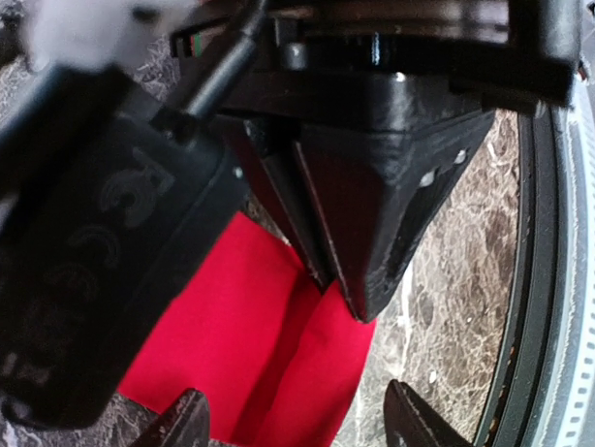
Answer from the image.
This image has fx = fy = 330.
Tell me how far into the scene the spot at (421, 190) sits, measured from the camera. 92mm
Tell me how far into the scene the spot at (153, 309) sits, measured from the camera. 39mm
Tell me how far into the scene the spot at (496, 211) sits, measured from the camera. 164mm
Tell me how far into the scene the spot at (202, 314) sits, measured from the camera. 110mm
Tell me how far into the scene the spot at (70, 444) sits, measured from the camera. 89mm
Tell me how far into the scene the spot at (380, 416) sits, measured from the camera. 124mm
Compute the norm of the vector from the spot at (223, 274) to the spot at (380, 416). 90mm
